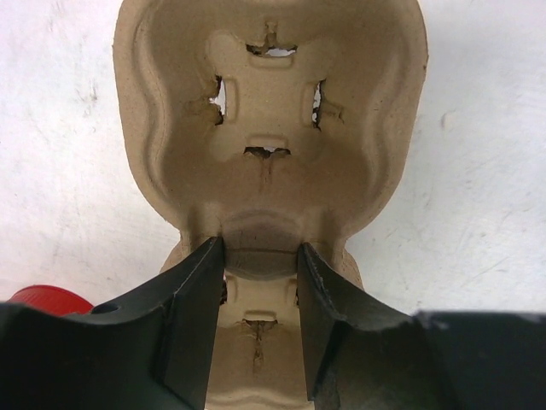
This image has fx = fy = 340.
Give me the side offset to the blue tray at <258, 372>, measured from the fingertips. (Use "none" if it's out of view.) none
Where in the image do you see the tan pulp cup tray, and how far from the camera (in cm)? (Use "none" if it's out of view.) <265, 102>, 14.9cm
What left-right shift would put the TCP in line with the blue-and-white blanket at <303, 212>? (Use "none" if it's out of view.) none
